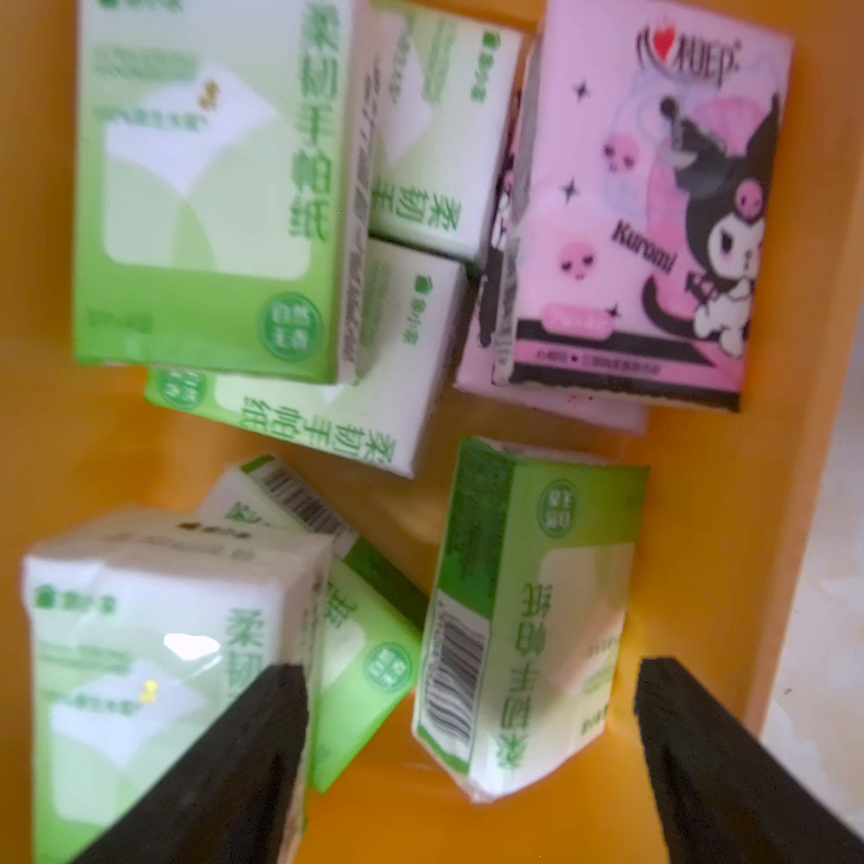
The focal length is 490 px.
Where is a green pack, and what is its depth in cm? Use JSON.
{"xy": [530, 595], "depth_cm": 11.3}
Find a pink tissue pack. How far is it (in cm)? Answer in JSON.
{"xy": [650, 121], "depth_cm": 9.7}
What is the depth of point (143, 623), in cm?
9.6
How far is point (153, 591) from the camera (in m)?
0.10
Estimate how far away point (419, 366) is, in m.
0.12
